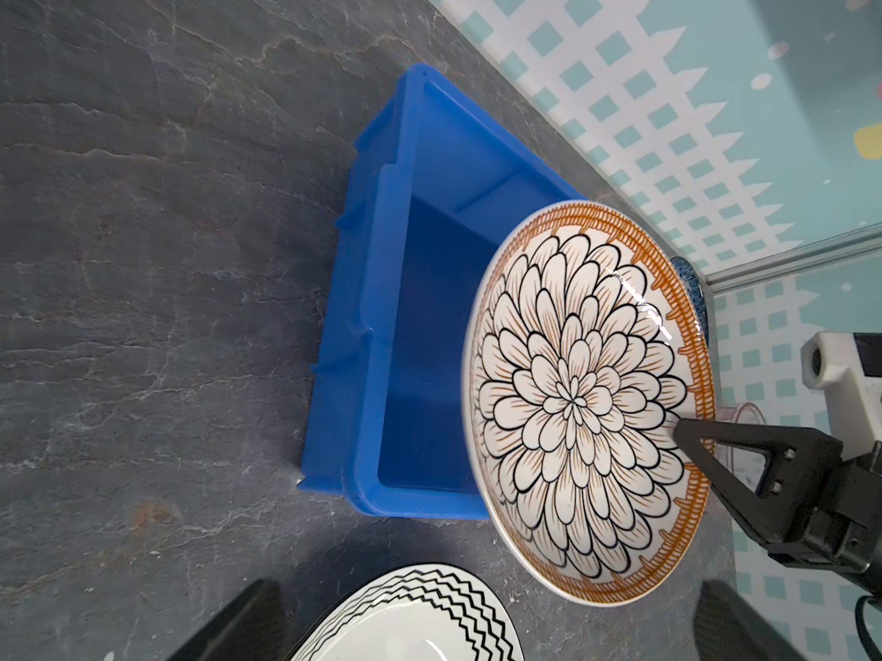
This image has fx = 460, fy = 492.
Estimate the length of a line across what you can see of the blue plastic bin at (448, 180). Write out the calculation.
Actual size ≈ 24.6 cm
Edges: (367, 513), (485, 113)
Size in pixels = √((485 − 367)² + (513 − 113)²) = 417 px
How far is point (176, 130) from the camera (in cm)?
26.4
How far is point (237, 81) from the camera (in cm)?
29.5
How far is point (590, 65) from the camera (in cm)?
54.1
